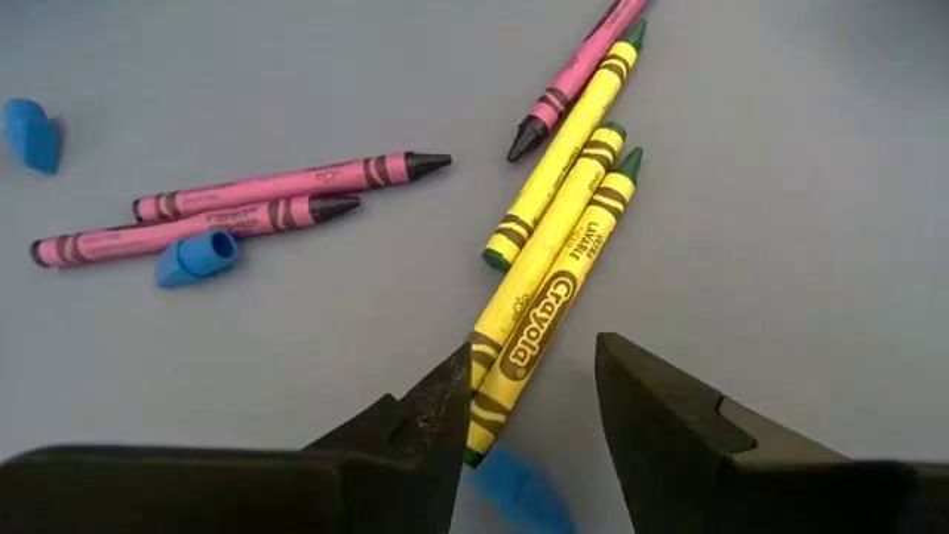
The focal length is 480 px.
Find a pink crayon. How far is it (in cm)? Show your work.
Location: (278, 215)
Endpoints: (33, 256), (359, 202)
Apparent size = √((359 - 33)² + (256 - 202)²) = 330 px
Actual size ≈ 9.3 cm
Depth = focal length × actual size / apparent size = 480 × 9.3 / 330 = 13.5 cm
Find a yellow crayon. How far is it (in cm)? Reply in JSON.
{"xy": [506, 380], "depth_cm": 10.9}
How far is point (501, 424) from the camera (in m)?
0.107
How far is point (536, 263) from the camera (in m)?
0.116
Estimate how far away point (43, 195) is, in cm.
14.6
